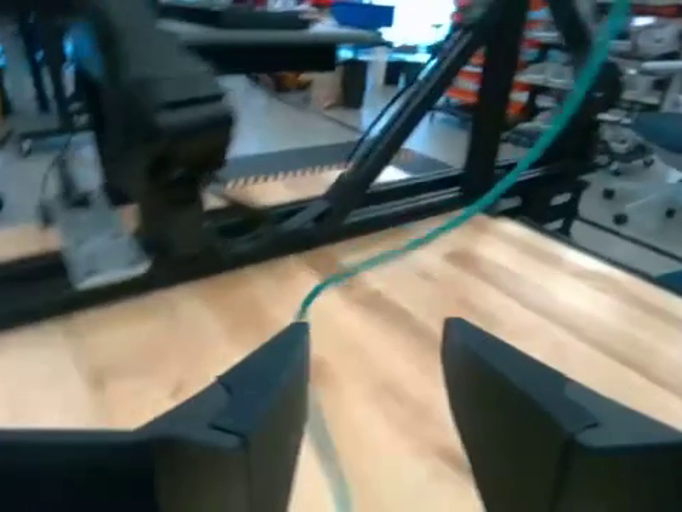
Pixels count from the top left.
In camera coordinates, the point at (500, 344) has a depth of 0.09 m.
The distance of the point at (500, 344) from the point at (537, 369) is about 0.01 m.
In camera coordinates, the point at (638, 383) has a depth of 0.31 m.
